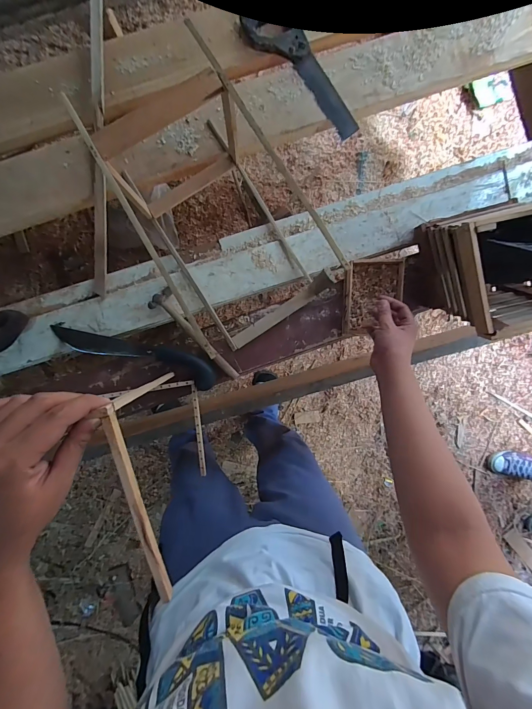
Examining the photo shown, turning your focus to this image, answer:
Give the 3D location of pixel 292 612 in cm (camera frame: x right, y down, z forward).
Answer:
(2.8, 26.4, 32.3)

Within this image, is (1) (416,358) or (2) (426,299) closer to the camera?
(2) (426,299)

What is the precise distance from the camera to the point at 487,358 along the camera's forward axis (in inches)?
54.26

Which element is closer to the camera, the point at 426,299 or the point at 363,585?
the point at 363,585

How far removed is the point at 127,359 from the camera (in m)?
0.717

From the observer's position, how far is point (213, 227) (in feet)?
3.478

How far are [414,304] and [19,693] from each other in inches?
31.43

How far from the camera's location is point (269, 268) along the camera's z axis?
27.12 inches

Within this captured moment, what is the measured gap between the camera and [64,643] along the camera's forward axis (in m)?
1.435

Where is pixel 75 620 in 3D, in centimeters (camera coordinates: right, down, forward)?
(-86.6, 120.8, 143.9)

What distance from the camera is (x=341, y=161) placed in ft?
3.483

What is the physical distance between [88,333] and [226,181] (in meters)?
0.683

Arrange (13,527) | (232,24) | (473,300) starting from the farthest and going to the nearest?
(232,24)
(473,300)
(13,527)

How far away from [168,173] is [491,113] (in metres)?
1.305

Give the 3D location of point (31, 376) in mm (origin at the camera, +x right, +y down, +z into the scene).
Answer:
(-901, 85, 1219)

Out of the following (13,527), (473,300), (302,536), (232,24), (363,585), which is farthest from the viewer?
(232,24)

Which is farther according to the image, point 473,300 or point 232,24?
point 232,24

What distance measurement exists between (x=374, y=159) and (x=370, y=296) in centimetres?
65.1

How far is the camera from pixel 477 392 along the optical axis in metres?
1.380

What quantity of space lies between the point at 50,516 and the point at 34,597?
76mm

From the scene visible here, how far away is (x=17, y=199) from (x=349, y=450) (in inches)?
54.20

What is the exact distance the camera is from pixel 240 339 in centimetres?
69.3

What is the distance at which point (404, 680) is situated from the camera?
0.662ft
